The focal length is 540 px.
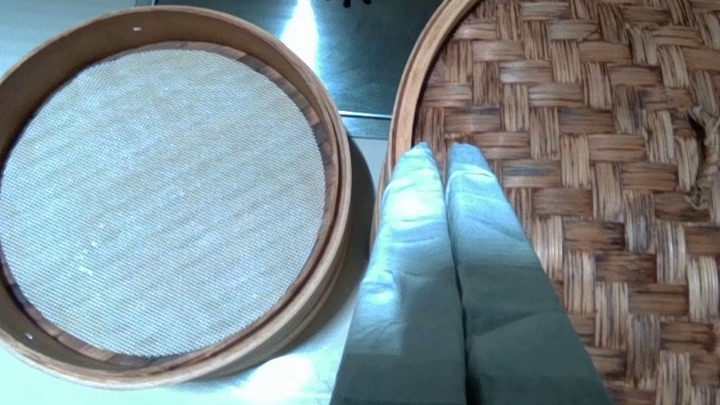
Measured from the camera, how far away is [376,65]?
529 millimetres

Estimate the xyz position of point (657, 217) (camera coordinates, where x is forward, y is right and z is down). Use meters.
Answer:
(0.214, 0.121, 0.006)

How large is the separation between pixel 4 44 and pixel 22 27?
22mm

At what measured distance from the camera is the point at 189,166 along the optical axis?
0.406 metres

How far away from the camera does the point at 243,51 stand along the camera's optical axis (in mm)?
421

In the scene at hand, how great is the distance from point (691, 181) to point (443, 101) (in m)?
0.109

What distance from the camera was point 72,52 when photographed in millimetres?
406

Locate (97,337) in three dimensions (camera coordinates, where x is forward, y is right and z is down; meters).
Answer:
(0.386, -0.176, 0.090)

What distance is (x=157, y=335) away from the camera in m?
0.386

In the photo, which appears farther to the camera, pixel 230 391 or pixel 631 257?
pixel 230 391

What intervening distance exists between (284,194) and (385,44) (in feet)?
0.706

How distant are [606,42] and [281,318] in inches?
10.38

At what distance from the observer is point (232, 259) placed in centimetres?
39.5

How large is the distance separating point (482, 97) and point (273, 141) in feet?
0.681

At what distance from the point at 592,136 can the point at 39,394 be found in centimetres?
44.6

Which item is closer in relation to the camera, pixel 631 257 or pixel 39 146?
pixel 631 257

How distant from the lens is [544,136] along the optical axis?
8.99 inches

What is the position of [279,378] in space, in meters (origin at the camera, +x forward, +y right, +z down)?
(0.455, -0.065, 0.141)

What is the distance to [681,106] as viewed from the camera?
22.8 centimetres

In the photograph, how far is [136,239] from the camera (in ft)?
1.306
